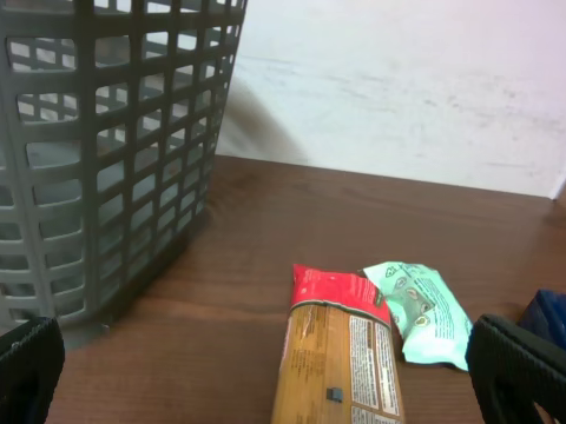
### Out of pixel column 168, row 118 and the mint green packet, which is closer in? (Use unknown if it's out of view.)
pixel column 168, row 118

